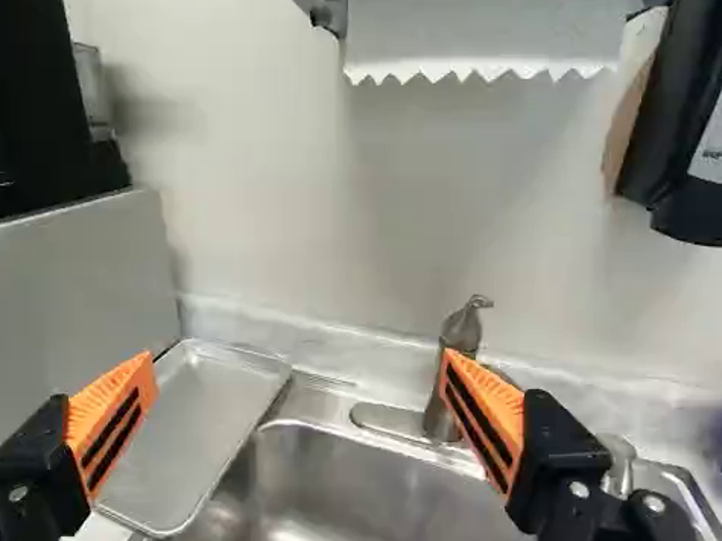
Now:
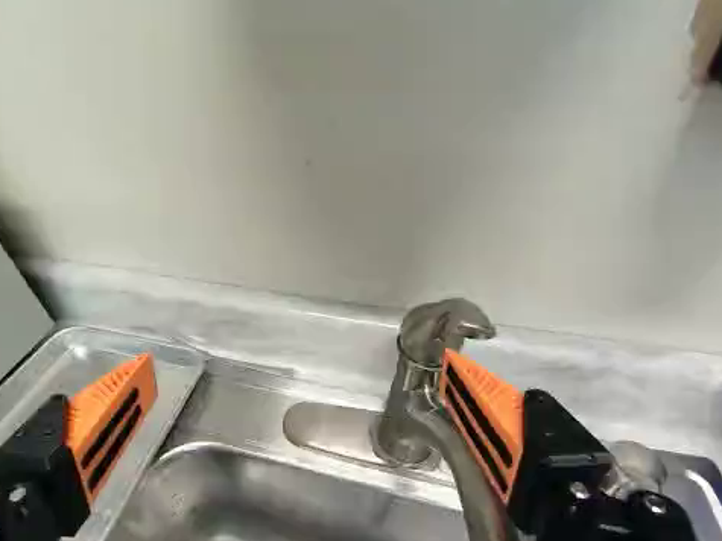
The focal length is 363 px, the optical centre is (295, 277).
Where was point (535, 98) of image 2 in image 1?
[518, 201]
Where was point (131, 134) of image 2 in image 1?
[273, 209]
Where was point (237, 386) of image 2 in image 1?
[315, 390]
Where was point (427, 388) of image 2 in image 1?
hidden
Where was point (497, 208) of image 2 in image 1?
[502, 265]
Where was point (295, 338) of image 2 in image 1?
[359, 356]
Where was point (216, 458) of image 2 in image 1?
[299, 434]
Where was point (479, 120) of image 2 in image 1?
[487, 212]
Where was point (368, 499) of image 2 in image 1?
[413, 473]
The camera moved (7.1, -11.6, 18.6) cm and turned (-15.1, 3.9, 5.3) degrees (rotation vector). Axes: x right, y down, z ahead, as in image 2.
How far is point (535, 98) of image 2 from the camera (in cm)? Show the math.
Match in image 1: (518, 201)
Lens distortion: small
Corrected for the turn = (518, 201) rotated by (15.1, -3.9, -5.3) degrees = (493, 77)
Shift in x = 493 - 535 = -42 px
Pixels from centre = 493 - 295 = 198 px
Depth = (focal length · move right - pixels from centre · move ahead) / shift = (363 · 7.1 - 198 · 18.6) / (-42) = (2577.3 - 3682.8) / (-42) = -1105.5 / (-42) = 26.3 cm
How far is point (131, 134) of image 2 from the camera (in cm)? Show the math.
Match in image 1: (273, 209)
Lens distortion: small
Corrected for the turn = (273, 209) rotated by (15.1, -3.9, -5.3) degrees = (233, 105)
Shift in x = 233 - 131 = 102 px
Pixels from centre = 233 - 295 = -62 px
Depth = (focal length · move right - pixels from centre · move ahead) / shift = (363 · 7.1 - (-62) · 18.6) / 102 = (2577.3 - (-1153.2)) / 102 = 3730.5 / 102 = 36.6 cm
